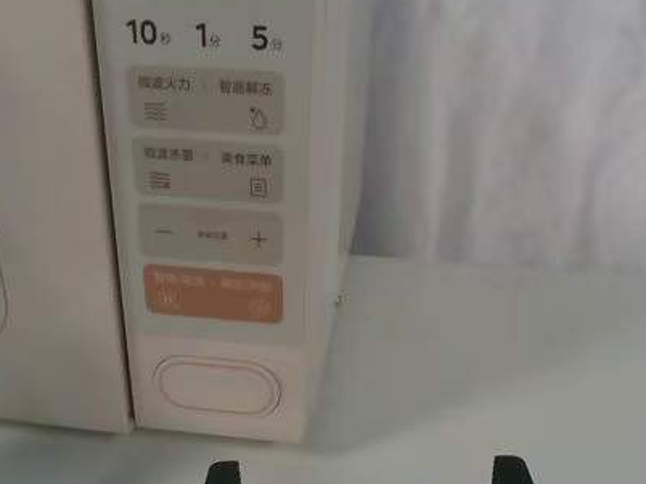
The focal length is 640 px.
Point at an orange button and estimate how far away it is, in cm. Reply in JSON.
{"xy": [249, 296], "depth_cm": 26.0}
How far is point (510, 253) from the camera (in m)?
0.602
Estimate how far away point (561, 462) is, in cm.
31.1
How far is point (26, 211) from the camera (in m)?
0.256
